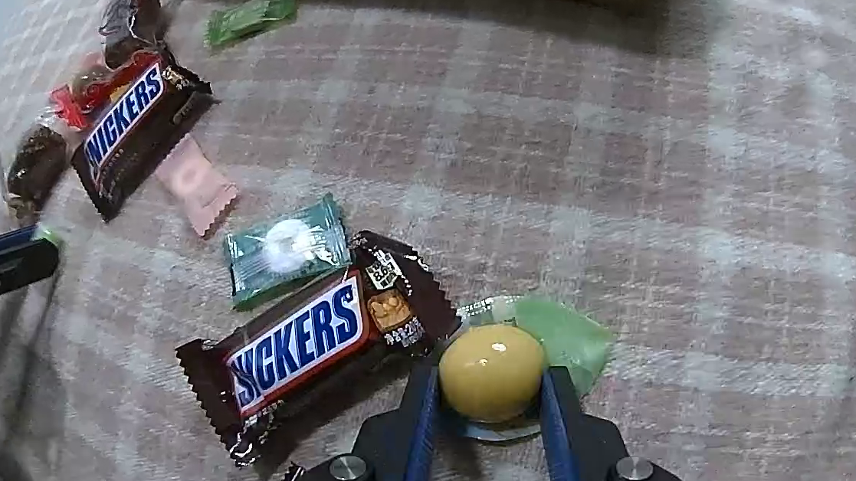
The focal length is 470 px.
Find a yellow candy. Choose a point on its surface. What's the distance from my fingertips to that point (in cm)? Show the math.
Where the fingertips would meet: pixel (487, 389), depth ≈ 12.9 cm
Yellow candy: pixel (491, 368), depth ≈ 11.5 cm
Forward = object depth - fingertip depth = 11.5 - 12.9 = -1.4 cm
Right of the fingertips ≈ 0.1 cm
Down from the fingertips ≈ -1.0 cm
Total distance = √(forward² + right² + down²) = √((-1.4)² + 0.1² + (-1.0)²) = 1.7 cm
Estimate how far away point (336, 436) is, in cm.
13.1
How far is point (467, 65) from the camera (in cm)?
16.2
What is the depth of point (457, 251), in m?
0.14
